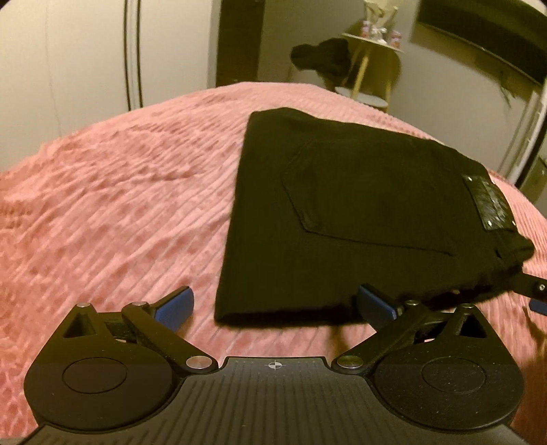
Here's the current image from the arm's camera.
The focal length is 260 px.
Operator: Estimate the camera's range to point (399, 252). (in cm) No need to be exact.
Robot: It's roughly 18 centimetres from the lens.
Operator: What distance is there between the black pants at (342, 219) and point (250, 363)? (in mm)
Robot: approx 159 millimetres
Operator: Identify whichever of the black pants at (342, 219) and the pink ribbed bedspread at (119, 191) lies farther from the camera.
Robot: Farther: the pink ribbed bedspread
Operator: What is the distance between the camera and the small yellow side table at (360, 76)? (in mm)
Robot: The depth is 1439 millimetres.
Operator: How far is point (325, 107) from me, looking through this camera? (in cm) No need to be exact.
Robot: 51 centimetres or so.
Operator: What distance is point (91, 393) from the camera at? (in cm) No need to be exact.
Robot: 4 centimetres.
